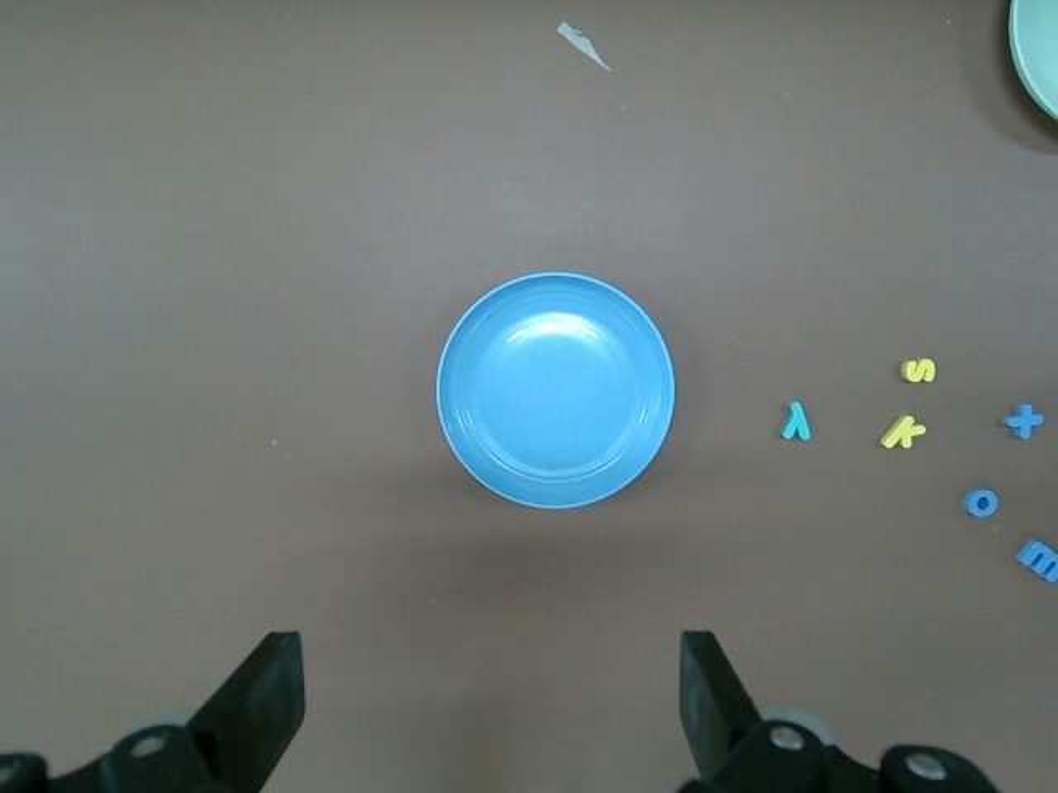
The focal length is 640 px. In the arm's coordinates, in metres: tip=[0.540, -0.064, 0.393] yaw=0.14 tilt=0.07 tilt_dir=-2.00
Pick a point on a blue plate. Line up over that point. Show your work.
Blue plate: pixel (556, 387)
Where the gripper would land: (540, 407)
Gap right in the picture: about 0.014 m
Gap up in the picture: about 0.016 m
Picture right, in the arm's axes = (cos(yaw), sin(yaw)) = (cos(0.14), sin(0.14)) = (0.990, 0.140)
Picture up, in the arm's axes = (-sin(yaw), cos(yaw)) = (-0.140, 0.990)
Move = gap right * picture right + gap up * picture up = 0.014 * (0.990, 0.140) + 0.016 * (-0.140, 0.990) = (0.012, 0.018) m
Target = tip + move = (0.540, -0.064) + (0.012, 0.018) = (0.552, -0.046) m
Distance to move = sqrt(0.012^2 + 0.018^2) = 0.022 m
Lined up before moving (within 0.02 m)? 0.022 >= 0.02, so no
